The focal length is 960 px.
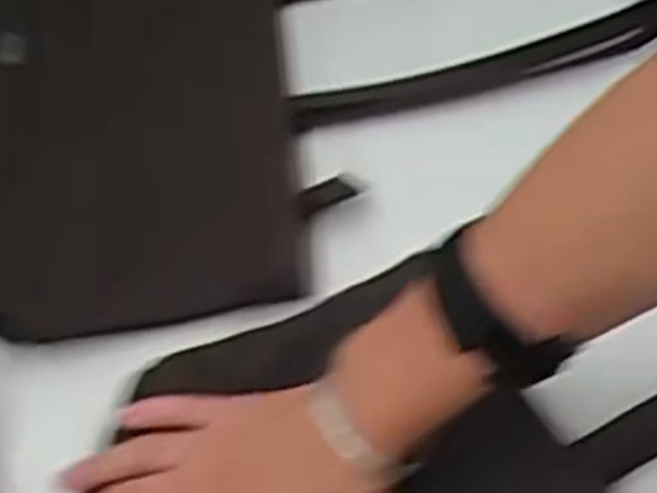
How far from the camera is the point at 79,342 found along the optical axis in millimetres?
506

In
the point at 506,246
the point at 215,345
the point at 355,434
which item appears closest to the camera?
the point at 506,246

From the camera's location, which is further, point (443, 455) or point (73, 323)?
point (73, 323)

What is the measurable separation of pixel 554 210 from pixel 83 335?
28.3 cm

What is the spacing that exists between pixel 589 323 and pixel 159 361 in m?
0.228

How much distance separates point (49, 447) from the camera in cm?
46.3

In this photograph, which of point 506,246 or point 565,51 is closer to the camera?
point 506,246

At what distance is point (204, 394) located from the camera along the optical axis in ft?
1.501

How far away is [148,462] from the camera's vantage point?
0.440 meters

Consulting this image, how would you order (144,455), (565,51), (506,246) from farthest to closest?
1. (565,51)
2. (144,455)
3. (506,246)

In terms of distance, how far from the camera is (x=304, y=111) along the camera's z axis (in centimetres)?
60.7

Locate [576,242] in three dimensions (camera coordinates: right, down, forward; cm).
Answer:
(8.2, -0.1, 31.3)

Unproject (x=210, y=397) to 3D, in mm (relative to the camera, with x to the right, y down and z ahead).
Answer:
(-55, 71, 453)

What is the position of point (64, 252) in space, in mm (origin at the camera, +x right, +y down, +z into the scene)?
(-136, 3, 498)

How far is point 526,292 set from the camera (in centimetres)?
33.6

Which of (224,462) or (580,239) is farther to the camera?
(224,462)

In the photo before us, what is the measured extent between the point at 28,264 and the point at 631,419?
302 mm

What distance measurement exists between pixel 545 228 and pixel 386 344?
0.274ft

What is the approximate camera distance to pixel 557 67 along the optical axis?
23.54 inches

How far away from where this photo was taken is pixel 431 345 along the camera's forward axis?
35.9 centimetres

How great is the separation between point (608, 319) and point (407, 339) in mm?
75

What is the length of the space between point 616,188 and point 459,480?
16.4cm

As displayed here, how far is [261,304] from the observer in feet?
1.661
